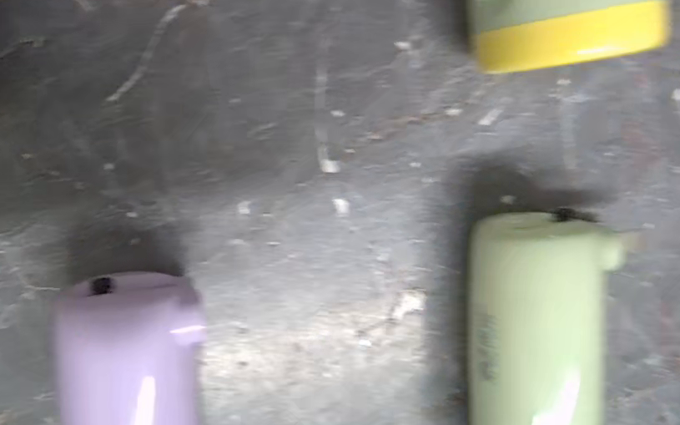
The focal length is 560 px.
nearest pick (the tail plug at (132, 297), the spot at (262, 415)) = tail plug at (132, 297)
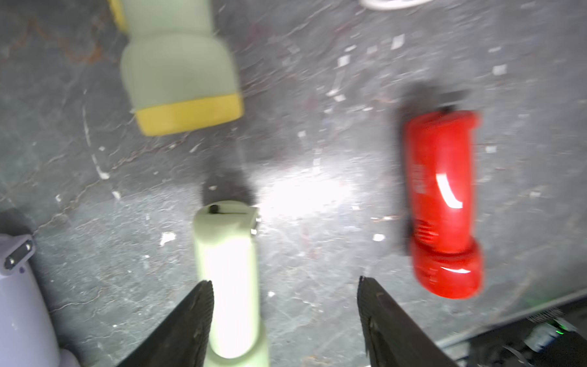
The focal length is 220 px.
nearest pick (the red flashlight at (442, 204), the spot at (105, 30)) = spot at (105, 30)
